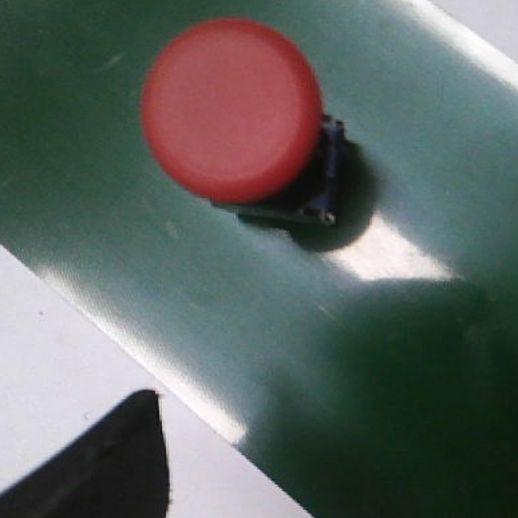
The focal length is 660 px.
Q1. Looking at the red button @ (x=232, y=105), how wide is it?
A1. It measures about 0.031 meters.

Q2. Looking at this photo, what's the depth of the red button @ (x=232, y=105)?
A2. About 0.110 meters.

